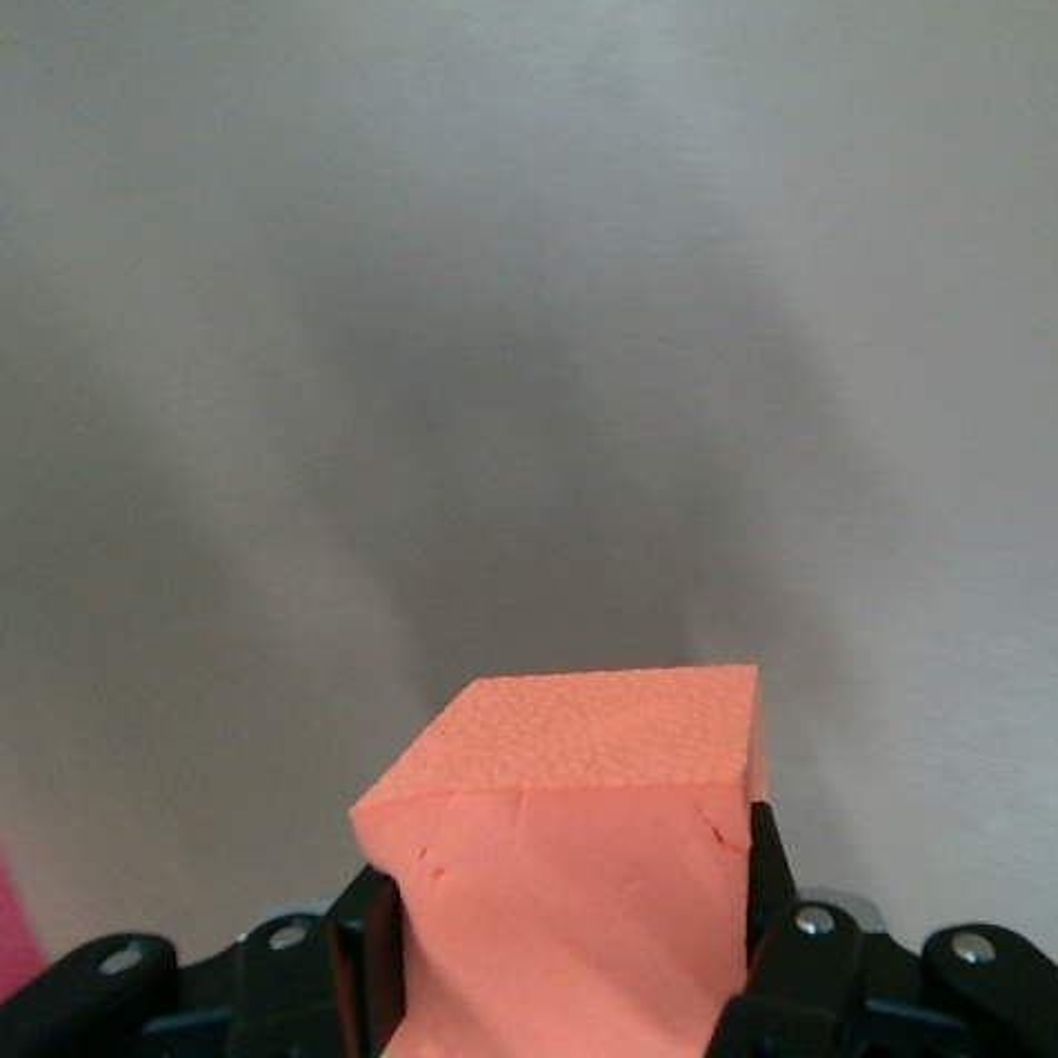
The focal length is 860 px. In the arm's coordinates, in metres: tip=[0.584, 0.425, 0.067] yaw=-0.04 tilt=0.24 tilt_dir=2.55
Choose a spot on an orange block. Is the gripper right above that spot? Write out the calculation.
Orange block: pixel (559, 830)
Spot straight below the gripper: (588, 841)
Offset right in the image ≈ 0.006 m (measured parallel to the ground, though from here the point appears left of the landing spot)
Offset up in the image ≈ 0.016 m
Image right, in the arm's axes = (cos(yaw), sin(yaw)) = (cos(-0.04), sin(-0.04)) = (0.999, -0.040)
Image up, in the arm's axes = (-sin(yaw), cos(yaw)) = (0.040, 0.999)
Move = offset right × image right + offset up × image up = 0.006 × (0.999, -0.040) + 0.016 × (0.040, 0.999) = (0.007, 0.016) m
New position = tip + move = (0.584, 0.425) + (0.007, 0.016) = (0.591, 0.441) m
Length of the move = √(0.007² + 0.016²) = 0.017 m
Lined up (within 0.02 m)? 0.017 < 0.02, so yes
